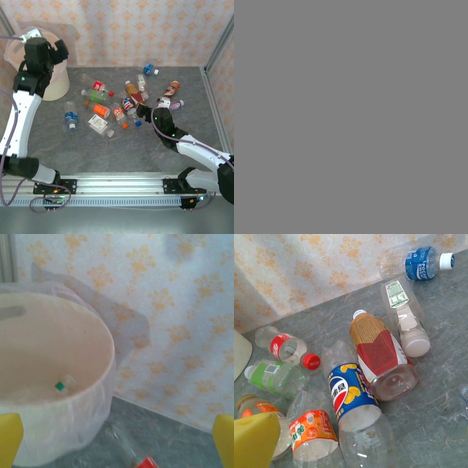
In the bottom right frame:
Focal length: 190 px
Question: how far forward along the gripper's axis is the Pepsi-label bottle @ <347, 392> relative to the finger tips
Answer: approx. 12.6 cm

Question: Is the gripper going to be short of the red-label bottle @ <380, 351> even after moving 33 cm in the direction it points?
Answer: no

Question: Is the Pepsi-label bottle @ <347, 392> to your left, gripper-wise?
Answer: yes

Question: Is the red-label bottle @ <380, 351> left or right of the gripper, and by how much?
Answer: 1.0 cm to the right

